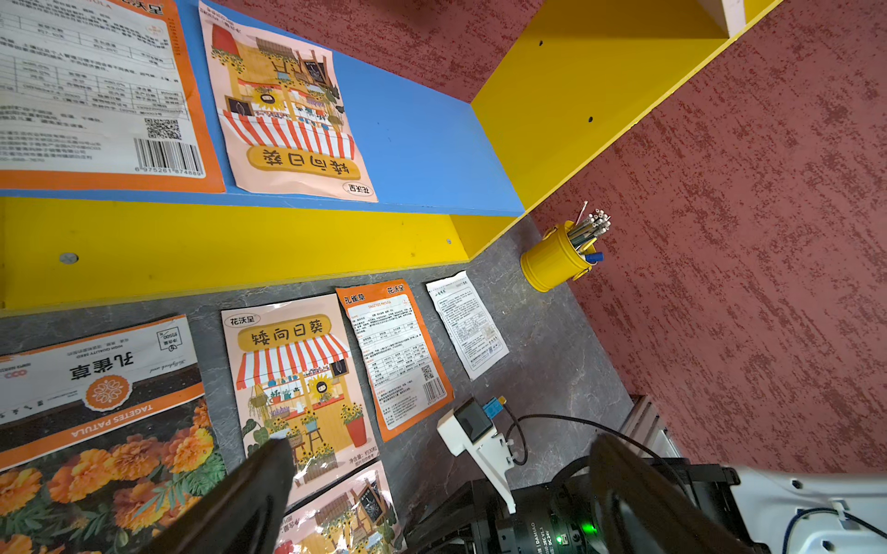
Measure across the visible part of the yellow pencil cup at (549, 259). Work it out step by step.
Physical size ≈ 11.0 cm
Endpoints: (522, 271), (574, 249)
Apparent size = √((574 - 522)² + (271 - 249)²) = 56 px
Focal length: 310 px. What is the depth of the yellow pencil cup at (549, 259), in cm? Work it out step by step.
Distance = focal length × physical size / apparent size = 310 × 11.0 / 56 = 60.9 cm
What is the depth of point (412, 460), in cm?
34.5
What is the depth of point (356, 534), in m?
0.283
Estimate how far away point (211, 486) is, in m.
0.242
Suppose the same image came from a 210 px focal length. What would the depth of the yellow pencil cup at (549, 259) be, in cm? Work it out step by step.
Distance = focal length × physical size / apparent size = 210 × 11.0 / 56 = 41.2 cm
